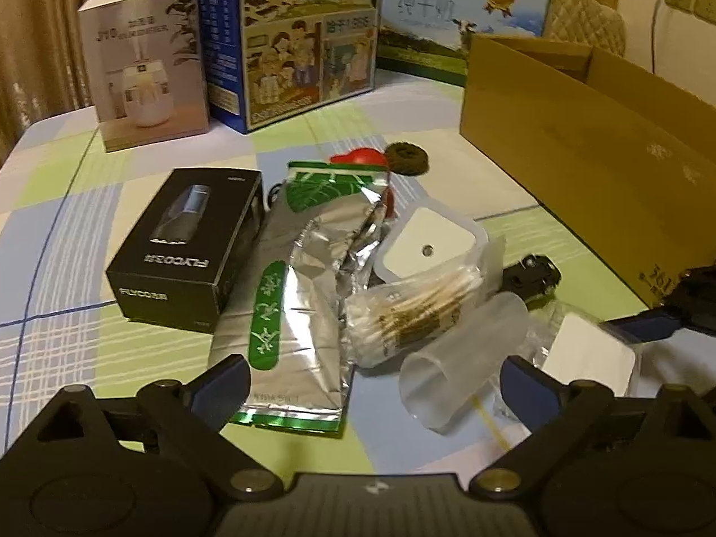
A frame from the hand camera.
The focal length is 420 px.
- Does moving the humidifier box at column 142, row 32 to where the black box at column 176, row 265 is mean moving it farther from the camera or closer to the camera?
- closer
- Relative to the humidifier box at column 142, row 32, where is the frosted plastic cup at column 438, row 377 along the camera's left/right, up/down and forward/back axes? Give it in cm.
- right: 27.4 cm, down: 29.3 cm, back: 14.6 cm
- Does the black box at column 176, row 265 need to be pushed right or left to be horizontally centred in the photo?
- right
- The black box at column 176, row 265 needs to end up where the cardboard box at column 667, row 187 is; how far left/right, up/down and forward/back should it go by the camera's axes? Give it in cm.
- right: 32.4 cm, up: 5.4 cm, forward: 1.0 cm
